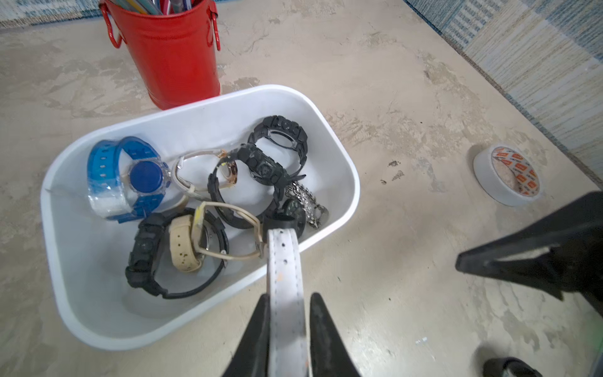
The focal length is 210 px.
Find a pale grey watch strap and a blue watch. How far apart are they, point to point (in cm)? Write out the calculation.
Pale grey watch strap: pixel (287, 350), depth ≈ 7.3 cm
Blue watch: pixel (111, 204), depth ≈ 14.9 cm
Gap in the image plane ≈ 13.2 cm
Depth gap = 14.9 - 7.3 = 7.6 cm
Straight-line distance = √(gap in the image plane² + depth gap²) = √(13.2² + 7.6²) = 15.2 cm
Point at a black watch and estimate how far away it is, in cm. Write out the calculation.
Location: (277, 124)
Edge pixels: (260, 123), (306, 159)
Size in pixels = √((306 - 260)² + (159 - 123)²) = 58 px
Actual size ≈ 6.4 cm
Distance from the camera = focal length × actual size / size in pixels = 210 × 6.4 / 58 = 23.2 cm
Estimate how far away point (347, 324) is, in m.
0.210
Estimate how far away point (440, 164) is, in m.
0.321
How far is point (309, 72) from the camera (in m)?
0.348
